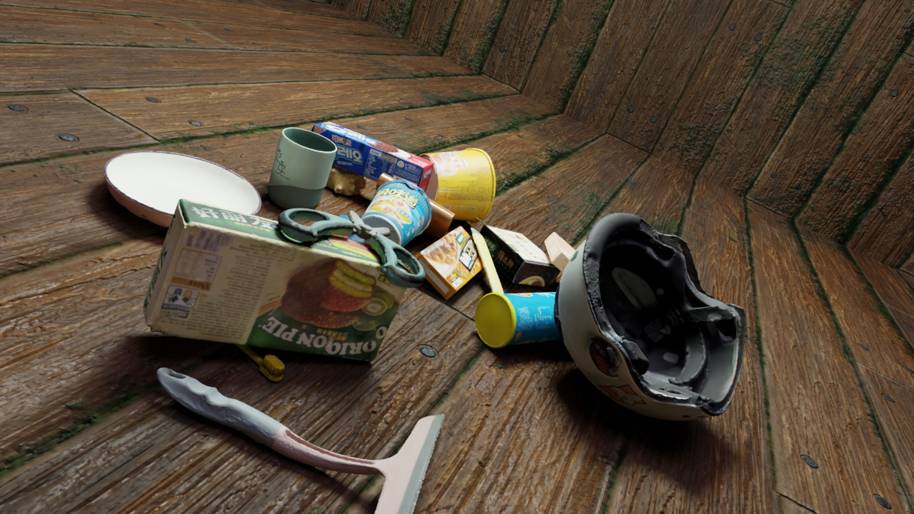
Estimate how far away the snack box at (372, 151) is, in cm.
109.5
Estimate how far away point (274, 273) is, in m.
0.626
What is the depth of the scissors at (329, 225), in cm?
67.0
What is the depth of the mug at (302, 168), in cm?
99.2
